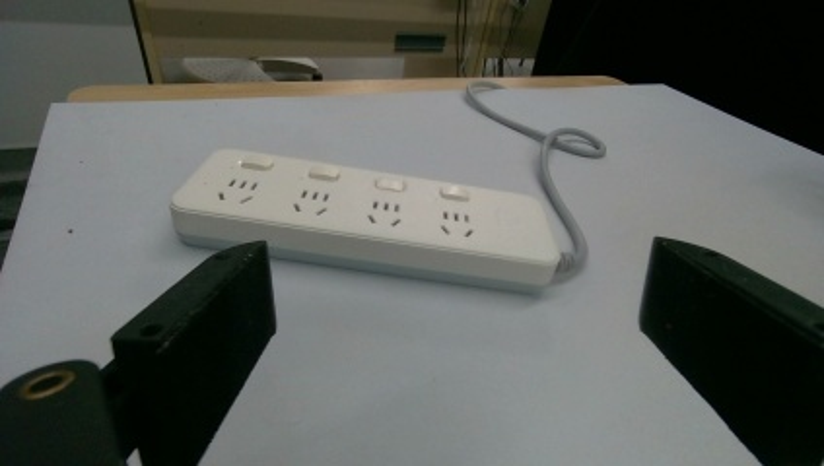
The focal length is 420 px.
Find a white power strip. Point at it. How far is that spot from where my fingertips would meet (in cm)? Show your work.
Where the fingertips would meet: pixel (448, 261), depth ≈ 11.4 cm
White power strip: pixel (364, 220), depth ≈ 23.7 cm
Ahead = object depth - fingertip depth = 23.7 - 11.4 = 12.3 cm
Right of the fingertips ≈ -3.7 cm
Down from the fingertips ≈ -1.5 cm
Distance = √(ahead² + right² + down²) = √(12.3² + (-3.7)² + (-1.5)²) = 12.9 cm
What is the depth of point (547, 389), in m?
0.202
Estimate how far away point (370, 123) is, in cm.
40.6
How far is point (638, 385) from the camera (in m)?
0.211
